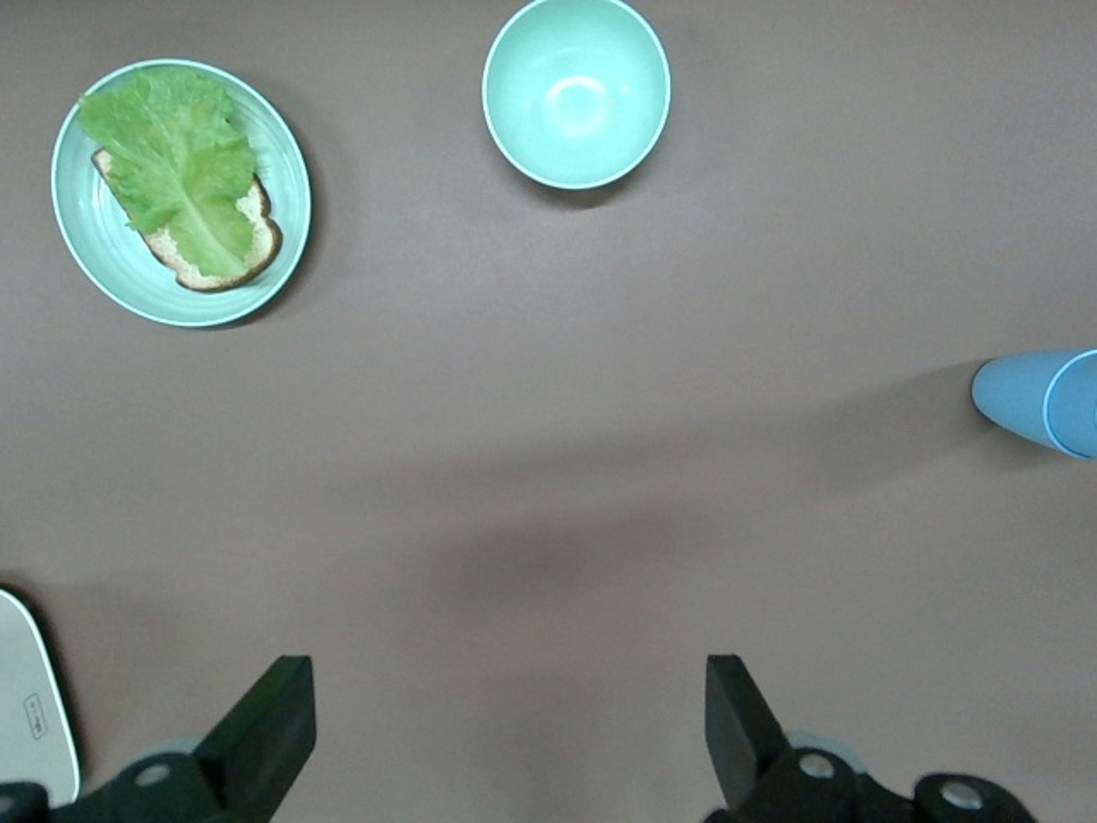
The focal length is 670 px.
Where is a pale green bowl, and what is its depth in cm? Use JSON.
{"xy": [576, 88], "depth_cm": 50.9}
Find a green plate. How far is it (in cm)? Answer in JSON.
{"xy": [77, 225], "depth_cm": 51.8}
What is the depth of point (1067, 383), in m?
0.453
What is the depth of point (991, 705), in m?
0.607
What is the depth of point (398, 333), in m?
0.548
